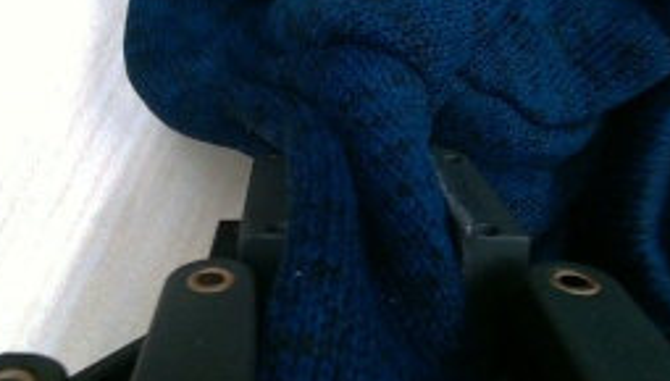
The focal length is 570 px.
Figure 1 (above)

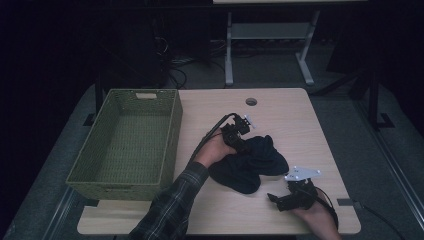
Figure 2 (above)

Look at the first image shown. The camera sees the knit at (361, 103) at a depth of 0.09 m.
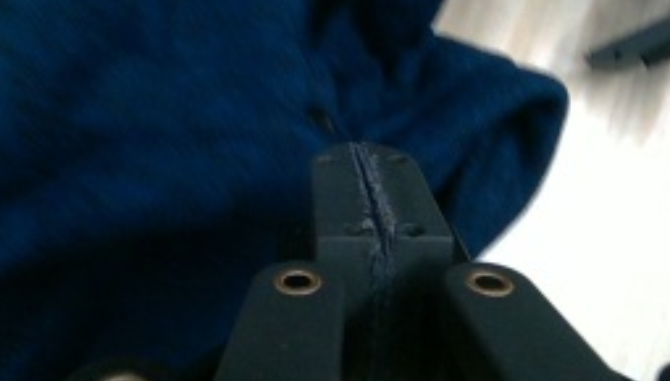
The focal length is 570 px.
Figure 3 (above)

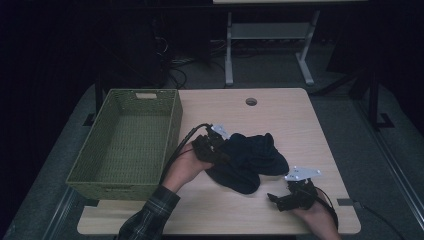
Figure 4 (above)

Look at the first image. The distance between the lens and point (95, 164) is 0.15 m.
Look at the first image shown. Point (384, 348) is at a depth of 0.07 m.
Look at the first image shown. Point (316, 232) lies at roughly 0.08 m from the camera.
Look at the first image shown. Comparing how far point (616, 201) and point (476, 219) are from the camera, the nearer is point (476, 219).
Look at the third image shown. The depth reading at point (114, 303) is 0.18 m.
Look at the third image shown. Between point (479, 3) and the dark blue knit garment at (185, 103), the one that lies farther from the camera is point (479, 3).
